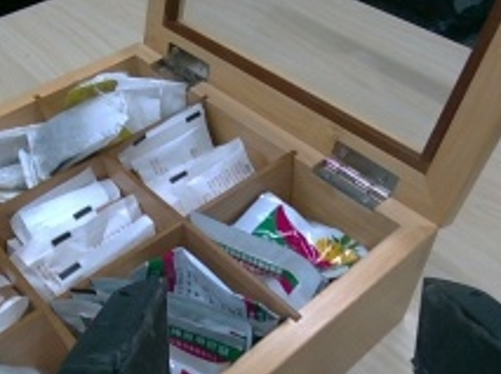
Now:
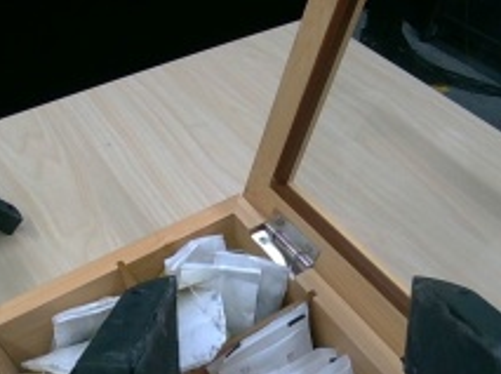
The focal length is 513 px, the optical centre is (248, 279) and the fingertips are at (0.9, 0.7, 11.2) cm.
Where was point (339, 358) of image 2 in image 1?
[232, 141]
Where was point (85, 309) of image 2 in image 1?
[10, 132]
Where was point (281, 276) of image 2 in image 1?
[180, 93]
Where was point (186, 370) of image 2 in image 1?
[96, 149]
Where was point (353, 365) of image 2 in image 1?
[245, 145]
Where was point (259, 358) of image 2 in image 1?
[166, 151]
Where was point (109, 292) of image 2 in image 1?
[32, 121]
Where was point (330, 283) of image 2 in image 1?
[221, 89]
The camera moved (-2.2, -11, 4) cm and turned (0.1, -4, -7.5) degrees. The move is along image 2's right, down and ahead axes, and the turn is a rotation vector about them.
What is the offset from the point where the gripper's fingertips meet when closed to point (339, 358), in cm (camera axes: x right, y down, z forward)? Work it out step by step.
Match in image 1: (232, 141)
Lens distortion: small
Without the rotation = (232, 141) rotated by (-0.1, 4, 7.5) degrees = (286, 143)
Parallax in y = 143 − 358 = -215 px
Pixels from centre = 143 − 279 = -136 px
Depth = (focal length × move down − pixels from centre × move ahead) ÷ parallax = (513 × (-11) − (-136) × 4) ÷ (-215) = (-5643 − (-544)) ÷ (-215) = -5099 ÷ (-215) = 23.7 cm
Right of the camera = (x − centre x) × depth ÷ focal length = (339 − 248) × 23.7 ÷ 513 = 4.2 cm
Down from the camera = (y − centre y) × depth ÷ focal length = (358 − 279) × 23.7 ÷ 513 = 3.6 cm
Offset = (right, down, depth) − fingertips = (4.2, 3.6, 23.7) − (0.9, 0.7, 11.2) = (3.3, 2.9, 12.5) cm
If I closed now, would that point be between the fingertips? no
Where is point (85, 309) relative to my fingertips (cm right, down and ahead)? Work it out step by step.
Match in image 1: (10, 132)
Lens distortion: small
Without the rotation = (10, 132) rotated by (-0.1, 4, 7.5) degrees = (73, 110)
Parallax in y = 110 − 309 = -199 px
Pixels from centre = 110 − 279 = -169 px
Depth = (focal length × move down − pixels from centre × move ahead) ÷ parallax = (513 × (-11) − (-169) × 4) ÷ (-199) = (-5643 − (-676)) ÷ (-199) = -4967 ÷ (-199) = 25.0 cm
Right of the camera = (x − centre x) × depth ÷ focal length = (85 − 248) × 25.0 ÷ 513 = -7.9 cm
Down from the camera = (y − centre y) × depth ÷ focal length = (309 − 279) × 25.0 ÷ 513 = 1.5 cm
Offset = (right, down, depth) − fingertips = (-7.9, 1.5, 25.0) − (0.9, 0.7, 11.2) = (-8.8, 0.8, 13.8) cm
If I closed now, would that point be between the fingertips? no
